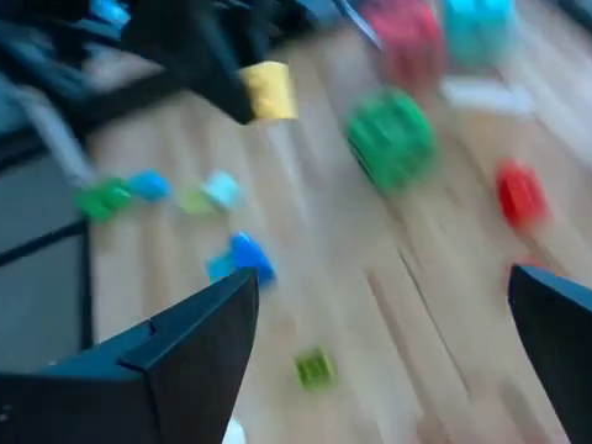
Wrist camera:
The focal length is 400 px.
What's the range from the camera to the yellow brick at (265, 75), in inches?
8.9 inches
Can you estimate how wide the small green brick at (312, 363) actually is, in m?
0.033 metres
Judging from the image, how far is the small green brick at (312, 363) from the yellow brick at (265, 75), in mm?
268 millimetres
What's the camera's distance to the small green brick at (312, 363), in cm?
38.2 centimetres
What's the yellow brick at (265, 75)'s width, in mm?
24 millimetres
